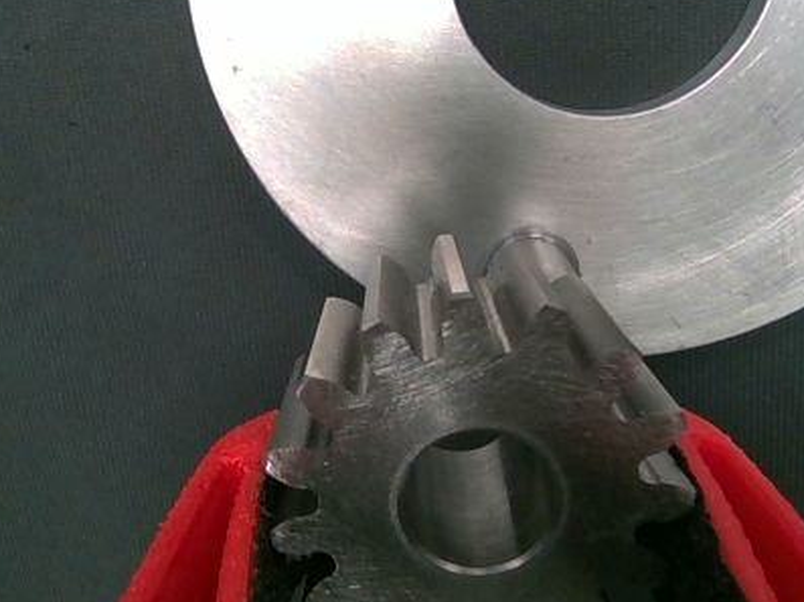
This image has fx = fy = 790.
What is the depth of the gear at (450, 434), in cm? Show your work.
Real span ≈ 3.6 cm
Opposite edges: (311, 355), (631, 537)
Span in pixels = √((631 − 311)² + (537 − 355)²) = 368 px
Depth = focal length × real span ÷ span in pixels = 790 × 3.6 ÷ 368 = 7.7 cm
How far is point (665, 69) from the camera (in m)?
0.132
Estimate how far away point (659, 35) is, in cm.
13.1
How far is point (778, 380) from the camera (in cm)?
14.5
